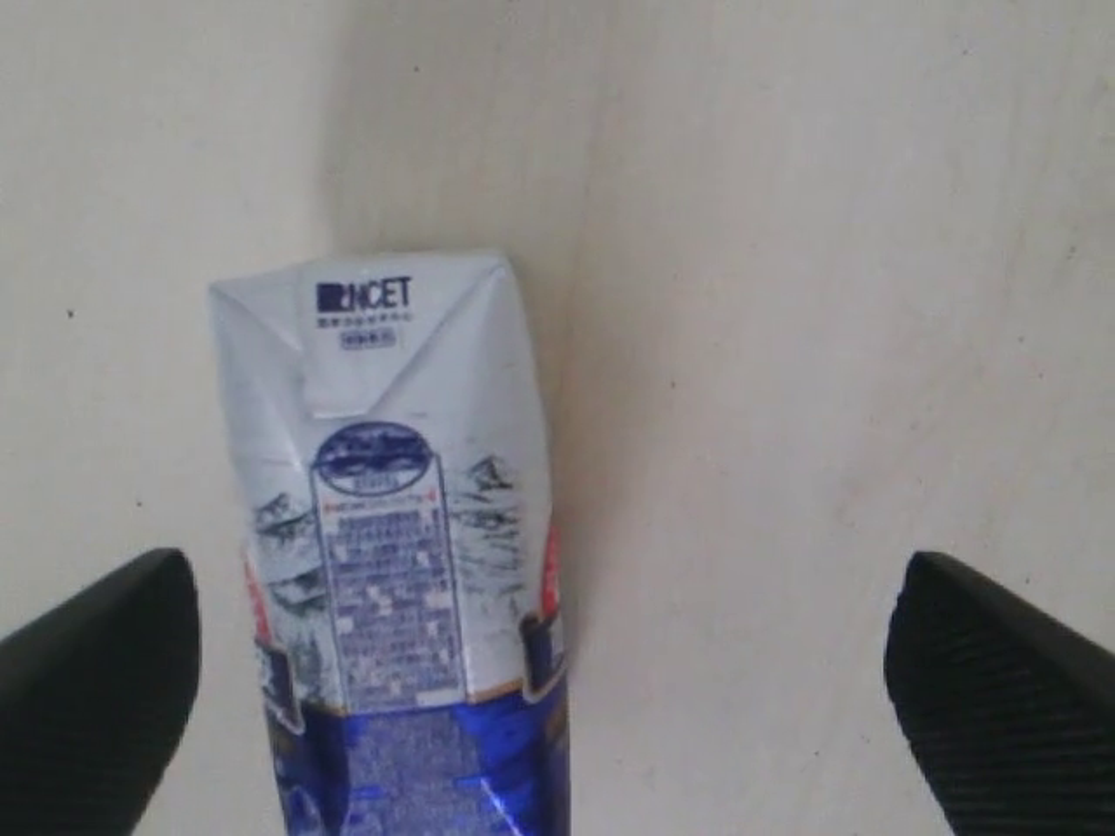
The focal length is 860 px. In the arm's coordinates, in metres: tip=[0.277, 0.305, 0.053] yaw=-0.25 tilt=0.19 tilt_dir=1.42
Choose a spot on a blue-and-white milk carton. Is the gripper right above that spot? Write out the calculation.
Blue-and-white milk carton: at (391, 594)
Going straight down, the gripper lands at: (551, 576)
Error right in the image ≈ -0.023 m
Error up in the image ≈ 0.000 m
Image right, in the arm's axes = (cos(yaw), sin(yaw)) = (cos(-0.25), sin(-0.25)) = (0.969, -0.247)
Image up, in the arm's axes = (-sin(yaw), cos(yaw)) = (0.247, 0.969)
Move = error right * image right + error up * image up = -0.023 * (0.969, -0.247) + 0.000 * (0.247, 0.969) = (-0.022, 0.006) m
New position = tip + move = (0.277, 0.305) + (-0.022, 0.006) = (0.255, 0.311) m
Length of the move = sqrt((-0.022)^2 + 0.006^2) = 0.023 m
Lined up (within 0.02 m)? 0.023 >= 0.02, so no
